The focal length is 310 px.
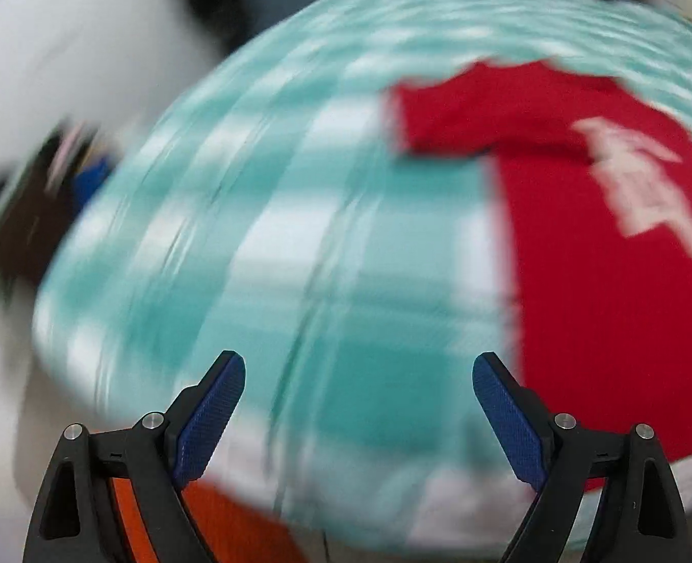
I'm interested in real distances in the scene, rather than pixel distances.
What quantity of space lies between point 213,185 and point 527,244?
31.7 centimetres

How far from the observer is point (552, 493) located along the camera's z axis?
0.044 meters

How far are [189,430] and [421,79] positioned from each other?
1.393 ft

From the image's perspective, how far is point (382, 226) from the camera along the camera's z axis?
222mm

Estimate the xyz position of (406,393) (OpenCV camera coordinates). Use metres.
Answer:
(0.032, 0.060, 0.159)

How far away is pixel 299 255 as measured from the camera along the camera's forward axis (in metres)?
0.224

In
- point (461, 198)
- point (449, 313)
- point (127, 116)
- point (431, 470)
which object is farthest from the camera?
point (127, 116)

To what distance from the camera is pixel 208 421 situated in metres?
0.077

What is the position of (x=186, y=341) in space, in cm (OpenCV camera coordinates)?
(-11.5, 4.4, 20.5)

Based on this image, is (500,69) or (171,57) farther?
(171,57)

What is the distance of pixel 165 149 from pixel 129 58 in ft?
5.521

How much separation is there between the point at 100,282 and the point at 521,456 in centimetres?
38.8

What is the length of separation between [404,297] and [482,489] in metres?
0.123

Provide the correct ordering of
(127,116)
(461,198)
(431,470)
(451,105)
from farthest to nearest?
(127,116), (451,105), (461,198), (431,470)

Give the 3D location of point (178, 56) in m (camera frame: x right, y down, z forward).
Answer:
(-1.143, -1.483, 1.485)

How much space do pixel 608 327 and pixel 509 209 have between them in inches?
4.43

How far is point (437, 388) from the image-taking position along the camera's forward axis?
157mm

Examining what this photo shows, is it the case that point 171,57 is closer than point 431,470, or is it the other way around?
point 431,470

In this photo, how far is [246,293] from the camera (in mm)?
218

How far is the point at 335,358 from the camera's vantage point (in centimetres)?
17.7

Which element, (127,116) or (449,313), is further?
(127,116)

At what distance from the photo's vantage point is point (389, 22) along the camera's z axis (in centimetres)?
51.4

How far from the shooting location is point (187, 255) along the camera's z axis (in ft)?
0.875
